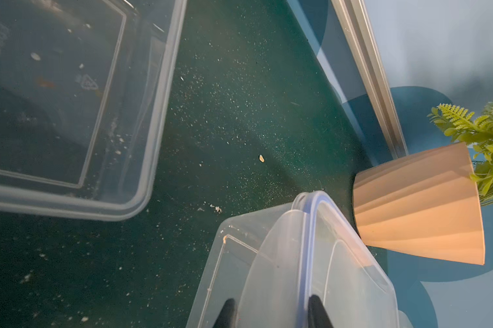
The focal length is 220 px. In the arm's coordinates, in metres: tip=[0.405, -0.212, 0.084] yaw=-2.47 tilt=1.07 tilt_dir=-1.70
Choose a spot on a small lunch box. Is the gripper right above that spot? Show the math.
Small lunch box: at (60, 85)
Going straight down, the gripper lands at: (176, 278)
Offset right in the image ≈ -0.066 m
Offset up in the image ≈ 0.092 m
Image right, in the arm's axes = (cos(yaw), sin(yaw)) = (cos(-2.47), sin(-2.47)) = (-0.783, -0.622)
Image up, in the arm's axes = (-sin(yaw), cos(yaw)) = (0.622, -0.783)
Move = offset right × image right + offset up × image up = -0.066 × (-0.783, -0.622) + 0.092 × (0.622, -0.783) = (0.109, -0.031) m
Goal = tip + move = (0.405, -0.212) + (0.109, -0.031) = (0.514, -0.243) m
Distance to move = √(0.109² + (-0.031)²) = 0.113 m
Lined up (within 0.02 m)? 0.113 ≥ 0.02, so no
